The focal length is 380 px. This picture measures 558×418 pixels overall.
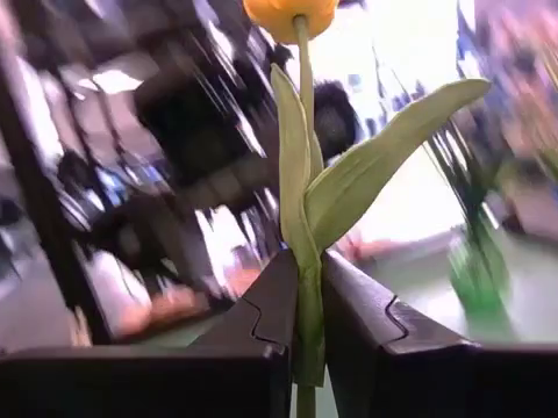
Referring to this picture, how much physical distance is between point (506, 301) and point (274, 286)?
1.797ft

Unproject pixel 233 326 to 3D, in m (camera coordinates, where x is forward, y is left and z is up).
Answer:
(0.064, 0.008, -0.020)

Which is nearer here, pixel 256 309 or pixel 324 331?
pixel 256 309

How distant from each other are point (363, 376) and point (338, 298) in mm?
17

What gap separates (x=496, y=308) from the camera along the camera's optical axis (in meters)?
0.507

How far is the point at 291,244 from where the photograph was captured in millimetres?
119

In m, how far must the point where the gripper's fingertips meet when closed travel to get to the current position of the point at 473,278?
0.474

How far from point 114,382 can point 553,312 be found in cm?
58.2

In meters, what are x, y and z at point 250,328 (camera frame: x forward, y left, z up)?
(0.063, 0.005, -0.020)

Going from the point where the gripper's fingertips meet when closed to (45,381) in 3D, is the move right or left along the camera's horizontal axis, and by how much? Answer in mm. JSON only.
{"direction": "left", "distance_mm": 31}

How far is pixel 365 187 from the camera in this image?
0.120 meters

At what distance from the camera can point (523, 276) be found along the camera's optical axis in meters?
0.561

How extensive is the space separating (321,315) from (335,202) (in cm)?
3.8

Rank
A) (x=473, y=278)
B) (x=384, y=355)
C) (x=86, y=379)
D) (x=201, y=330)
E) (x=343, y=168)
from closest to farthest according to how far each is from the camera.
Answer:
(x=86, y=379) < (x=384, y=355) < (x=343, y=168) < (x=473, y=278) < (x=201, y=330)

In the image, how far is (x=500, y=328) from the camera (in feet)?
1.545

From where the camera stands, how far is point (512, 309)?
0.498 meters

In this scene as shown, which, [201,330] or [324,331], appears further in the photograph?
[201,330]

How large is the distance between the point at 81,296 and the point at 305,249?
538mm

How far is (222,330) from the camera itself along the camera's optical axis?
0.063 meters

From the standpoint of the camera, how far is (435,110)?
0.128 m

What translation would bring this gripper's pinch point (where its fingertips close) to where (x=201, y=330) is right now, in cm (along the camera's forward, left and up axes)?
(48.6, 13.3, -17.4)

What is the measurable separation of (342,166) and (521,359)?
3.50 inches

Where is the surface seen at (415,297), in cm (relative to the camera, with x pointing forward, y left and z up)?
(56.8, -20.5, -13.4)

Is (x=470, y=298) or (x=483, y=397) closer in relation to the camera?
(x=483, y=397)

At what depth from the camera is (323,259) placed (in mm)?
98

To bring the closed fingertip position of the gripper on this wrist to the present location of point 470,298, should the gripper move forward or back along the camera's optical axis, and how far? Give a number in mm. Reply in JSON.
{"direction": "forward", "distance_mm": 405}

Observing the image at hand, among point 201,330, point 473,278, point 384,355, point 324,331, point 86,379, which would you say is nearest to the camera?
point 86,379
